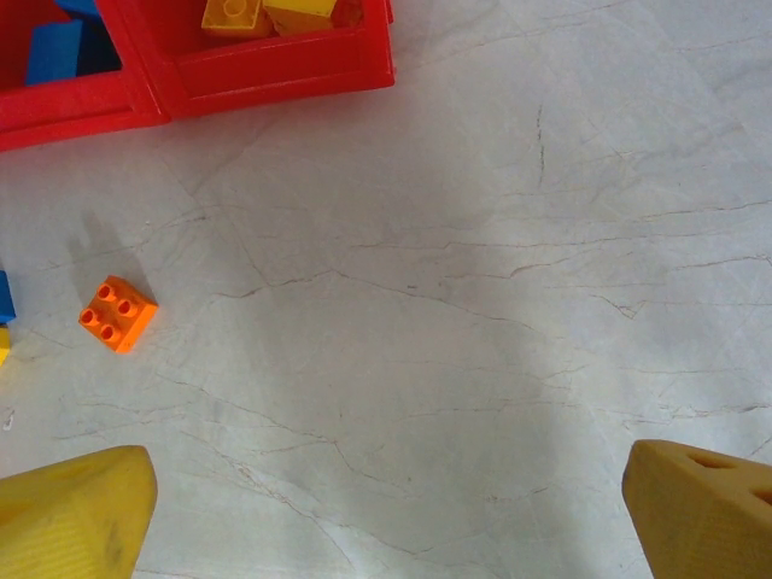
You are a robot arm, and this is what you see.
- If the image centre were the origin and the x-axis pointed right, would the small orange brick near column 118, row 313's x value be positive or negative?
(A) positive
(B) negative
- (B) negative
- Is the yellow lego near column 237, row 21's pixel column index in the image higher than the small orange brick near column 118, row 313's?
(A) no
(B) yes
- (B) yes
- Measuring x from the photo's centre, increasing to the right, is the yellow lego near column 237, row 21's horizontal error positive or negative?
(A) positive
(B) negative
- (B) negative
